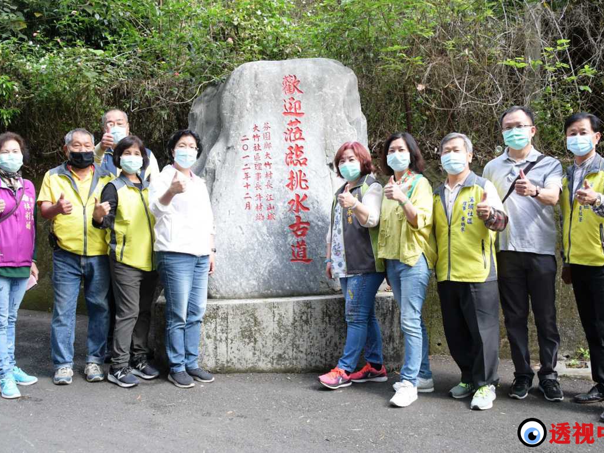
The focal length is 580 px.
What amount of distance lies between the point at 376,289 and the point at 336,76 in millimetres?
2002

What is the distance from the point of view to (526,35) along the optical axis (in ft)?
18.6

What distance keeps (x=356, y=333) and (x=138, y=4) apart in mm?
5060

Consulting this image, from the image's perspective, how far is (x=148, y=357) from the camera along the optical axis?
4.63 meters

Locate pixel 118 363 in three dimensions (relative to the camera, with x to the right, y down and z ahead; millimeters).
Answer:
(-1262, 941, 3948)

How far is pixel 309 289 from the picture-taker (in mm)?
4606

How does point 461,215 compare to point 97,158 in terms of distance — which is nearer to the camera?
point 461,215

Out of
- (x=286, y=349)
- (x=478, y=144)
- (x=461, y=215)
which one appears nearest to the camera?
(x=461, y=215)

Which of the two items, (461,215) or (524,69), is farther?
(524,69)

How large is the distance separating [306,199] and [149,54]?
3.06 metres

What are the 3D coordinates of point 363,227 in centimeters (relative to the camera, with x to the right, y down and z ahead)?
(43, 1, 398)

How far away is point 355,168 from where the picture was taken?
400 centimetres

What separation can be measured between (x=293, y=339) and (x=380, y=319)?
2.22 feet

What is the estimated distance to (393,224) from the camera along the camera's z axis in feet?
12.4

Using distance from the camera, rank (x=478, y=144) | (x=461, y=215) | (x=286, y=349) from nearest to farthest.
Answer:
1. (x=461, y=215)
2. (x=286, y=349)
3. (x=478, y=144)

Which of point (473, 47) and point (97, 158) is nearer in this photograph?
point (97, 158)

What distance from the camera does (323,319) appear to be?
14.4ft

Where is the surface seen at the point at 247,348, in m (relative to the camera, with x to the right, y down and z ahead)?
(-0.41, 0.92, 4.34)

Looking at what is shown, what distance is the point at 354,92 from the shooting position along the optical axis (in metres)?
5.12

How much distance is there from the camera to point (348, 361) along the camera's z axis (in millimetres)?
3953

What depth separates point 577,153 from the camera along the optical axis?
11.8ft

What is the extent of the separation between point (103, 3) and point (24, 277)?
4.66 m

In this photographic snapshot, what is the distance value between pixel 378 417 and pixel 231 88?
2.93 metres
